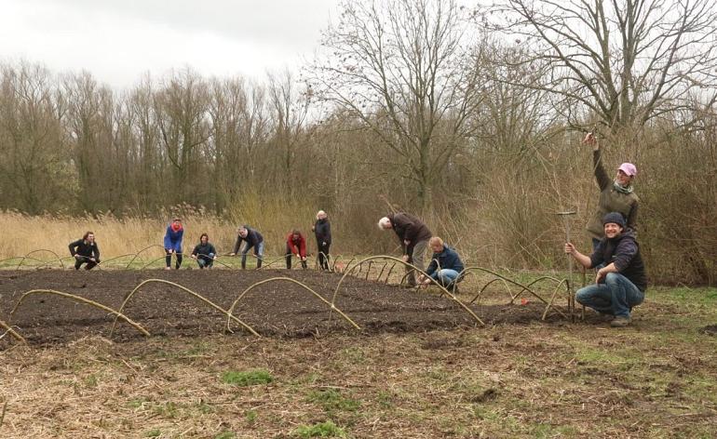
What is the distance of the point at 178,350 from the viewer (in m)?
4.34

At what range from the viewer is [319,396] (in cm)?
323

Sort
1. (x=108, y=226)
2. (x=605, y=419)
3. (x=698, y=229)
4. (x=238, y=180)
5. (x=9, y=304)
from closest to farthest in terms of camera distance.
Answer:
1. (x=605, y=419)
2. (x=9, y=304)
3. (x=698, y=229)
4. (x=108, y=226)
5. (x=238, y=180)

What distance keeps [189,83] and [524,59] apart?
771 inches

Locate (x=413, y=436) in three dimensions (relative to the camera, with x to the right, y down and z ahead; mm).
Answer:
(242, 949, 2678)

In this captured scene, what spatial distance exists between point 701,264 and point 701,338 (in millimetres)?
3836

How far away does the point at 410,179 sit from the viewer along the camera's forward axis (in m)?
18.3

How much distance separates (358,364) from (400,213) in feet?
15.8

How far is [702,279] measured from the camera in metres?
8.10

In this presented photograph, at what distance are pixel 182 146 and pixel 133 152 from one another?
297 cm

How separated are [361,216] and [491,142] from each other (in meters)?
4.32

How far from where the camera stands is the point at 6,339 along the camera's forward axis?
15.1 feet

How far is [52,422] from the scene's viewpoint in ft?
9.48

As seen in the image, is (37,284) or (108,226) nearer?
(37,284)

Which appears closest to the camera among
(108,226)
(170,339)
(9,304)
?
(170,339)

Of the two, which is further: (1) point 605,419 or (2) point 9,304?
(2) point 9,304

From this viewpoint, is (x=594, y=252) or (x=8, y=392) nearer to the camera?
(x=8, y=392)

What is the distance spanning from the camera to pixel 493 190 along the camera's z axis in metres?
11.6

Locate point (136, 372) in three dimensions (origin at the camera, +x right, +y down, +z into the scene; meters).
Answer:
(-1.35, 0.93, 3.74)

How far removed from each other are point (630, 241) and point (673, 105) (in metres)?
6.12

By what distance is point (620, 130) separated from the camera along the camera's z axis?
898 centimetres

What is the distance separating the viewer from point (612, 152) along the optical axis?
888 centimetres

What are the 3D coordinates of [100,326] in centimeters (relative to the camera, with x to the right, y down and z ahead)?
(-215, 90, 511)
